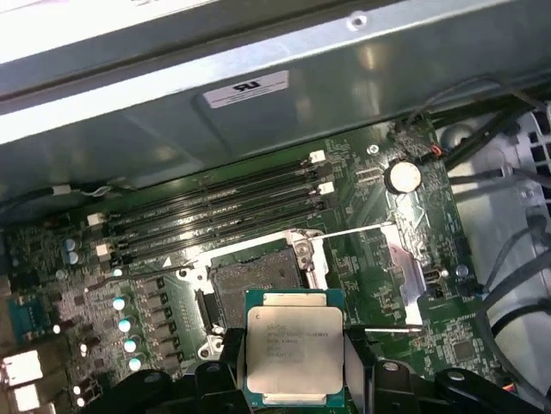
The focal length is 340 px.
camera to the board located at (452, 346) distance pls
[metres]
0.227 metres

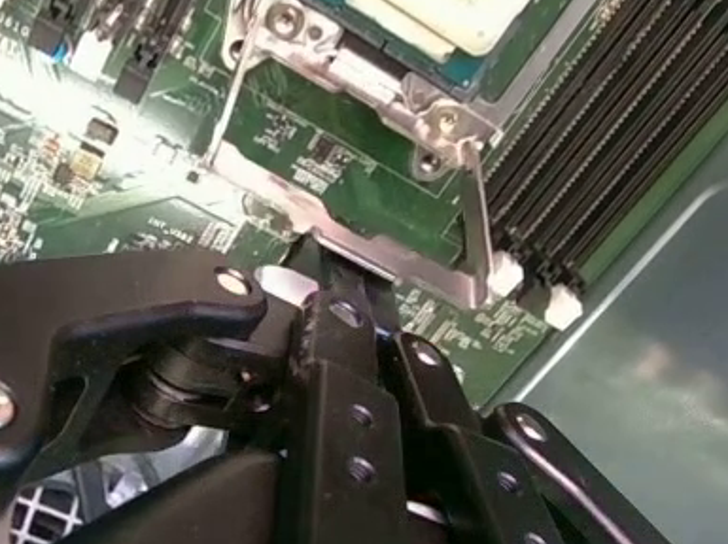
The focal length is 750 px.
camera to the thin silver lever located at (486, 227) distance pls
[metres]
0.198 metres

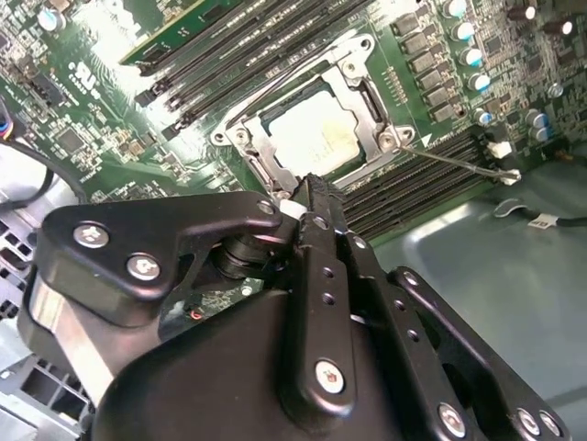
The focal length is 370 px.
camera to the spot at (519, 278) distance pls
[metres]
0.181 metres

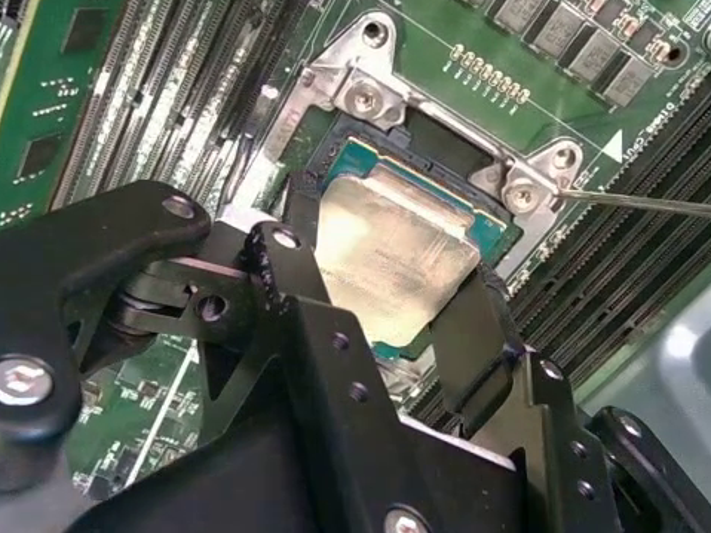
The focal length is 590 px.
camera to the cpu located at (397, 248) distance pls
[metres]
0.143 metres

